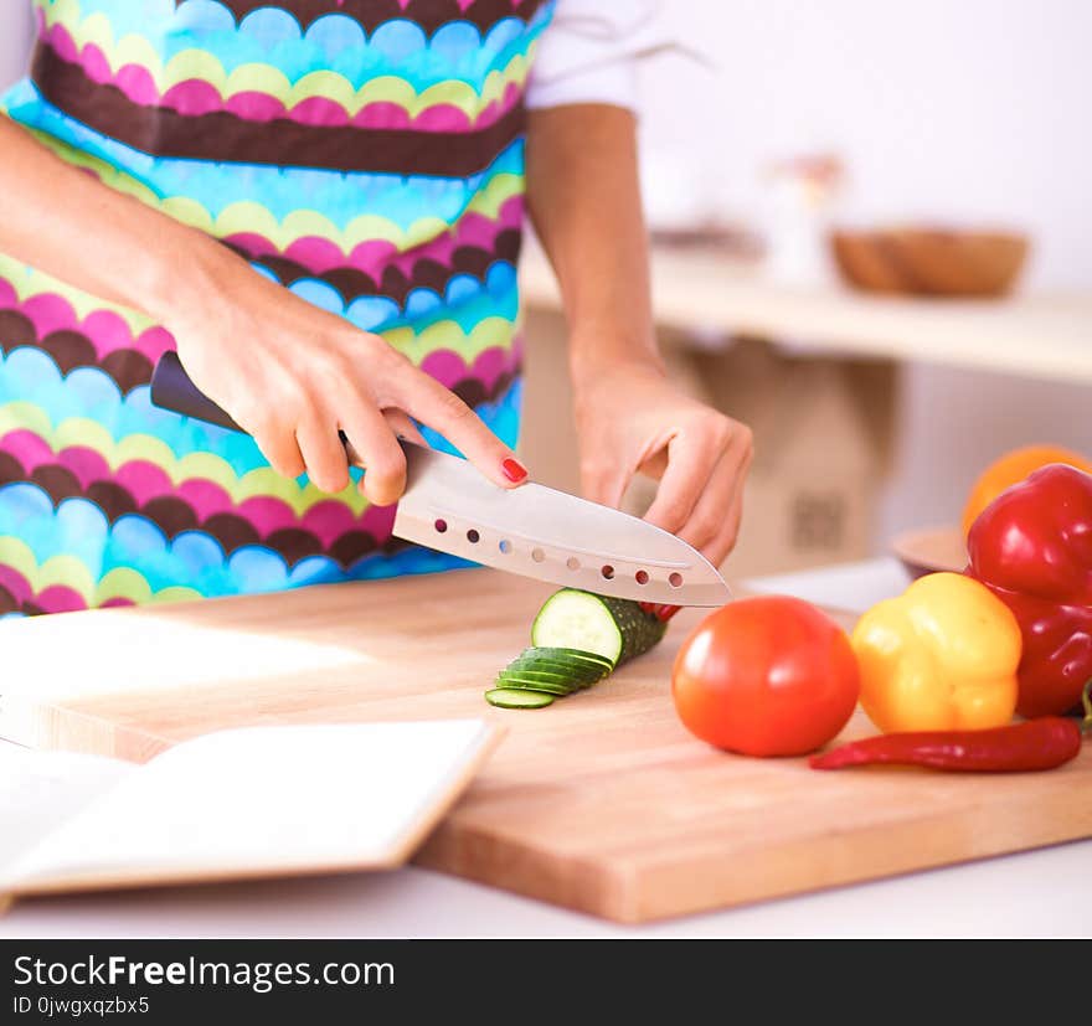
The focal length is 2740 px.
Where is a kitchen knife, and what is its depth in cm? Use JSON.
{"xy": [509, 521], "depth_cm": 140.5}
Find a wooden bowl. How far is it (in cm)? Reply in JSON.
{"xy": [930, 261], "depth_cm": 291.9}
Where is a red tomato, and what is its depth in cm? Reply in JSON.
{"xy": [766, 678], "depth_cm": 122.5}
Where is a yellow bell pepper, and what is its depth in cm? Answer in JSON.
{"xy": [938, 658], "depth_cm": 125.4}
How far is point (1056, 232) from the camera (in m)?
3.36
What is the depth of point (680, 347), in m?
3.22
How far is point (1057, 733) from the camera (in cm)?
125.1
